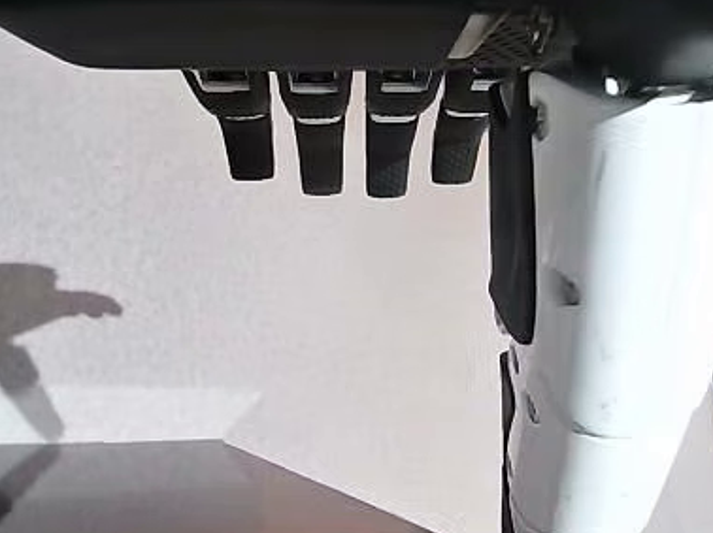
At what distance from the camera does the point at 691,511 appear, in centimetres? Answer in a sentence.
The distance from the camera to the point at 691,511 is 140 cm.
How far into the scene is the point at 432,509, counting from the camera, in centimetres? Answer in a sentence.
Relative to the camera, the point at 432,509 sits at a depth of 91 cm.
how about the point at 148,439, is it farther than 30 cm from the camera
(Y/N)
Y
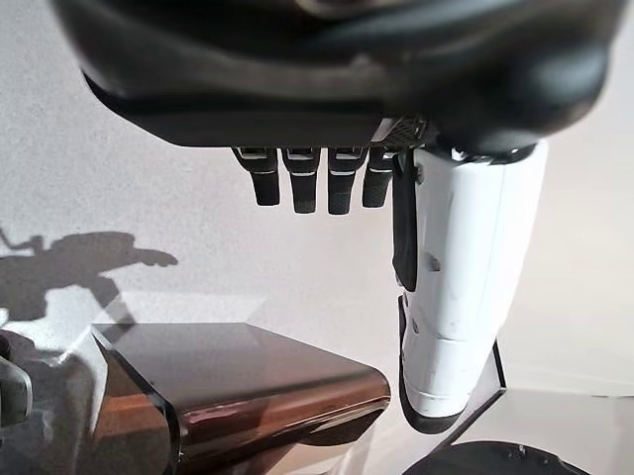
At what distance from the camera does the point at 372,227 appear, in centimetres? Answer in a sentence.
The distance from the camera to the point at 372,227 is 112 cm.
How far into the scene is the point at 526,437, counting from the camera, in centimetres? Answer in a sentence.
Relative to the camera, the point at 526,437 sits at a depth of 117 cm.
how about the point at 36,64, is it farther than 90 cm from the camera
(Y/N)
N
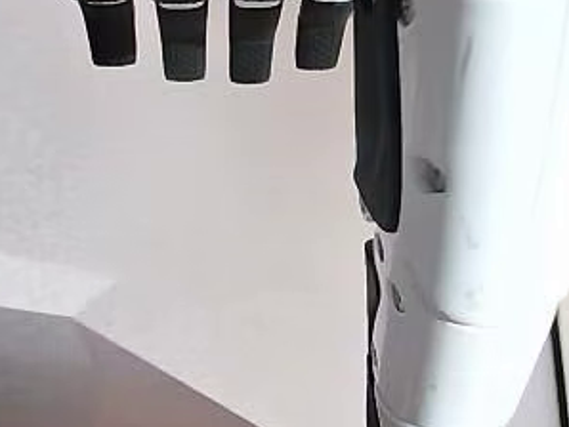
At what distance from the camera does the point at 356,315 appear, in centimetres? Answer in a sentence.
The distance from the camera to the point at 356,315 is 116 cm.
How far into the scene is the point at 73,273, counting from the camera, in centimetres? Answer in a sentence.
Relative to the camera, the point at 73,273 sits at a depth of 74 cm.
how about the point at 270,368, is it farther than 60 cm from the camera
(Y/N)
Y
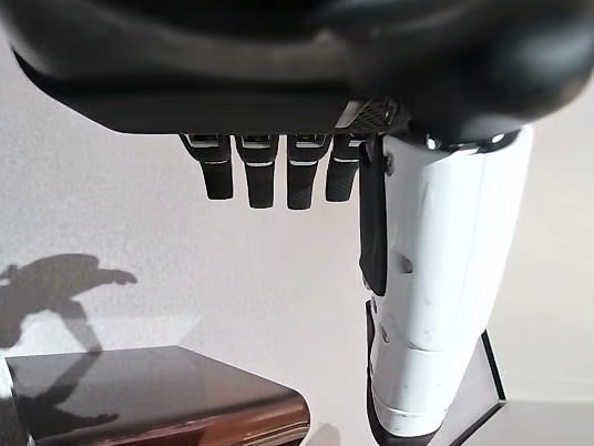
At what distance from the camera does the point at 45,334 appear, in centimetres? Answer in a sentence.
The distance from the camera to the point at 45,334 is 57 cm.
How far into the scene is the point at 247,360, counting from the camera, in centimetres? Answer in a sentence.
Relative to the camera, the point at 247,360 sits at a depth of 81 cm.
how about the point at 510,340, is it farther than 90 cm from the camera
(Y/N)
Y
